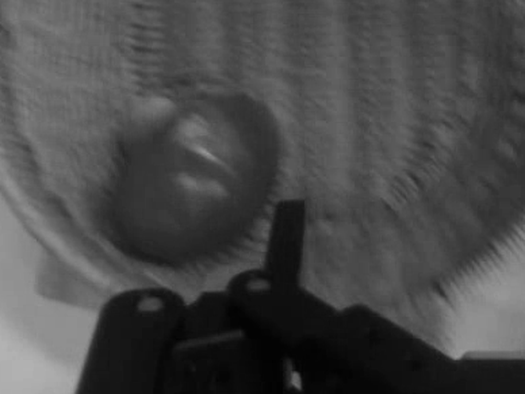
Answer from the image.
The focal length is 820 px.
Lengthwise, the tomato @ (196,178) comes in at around 0.083 m.
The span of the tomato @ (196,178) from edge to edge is 0.059 m.
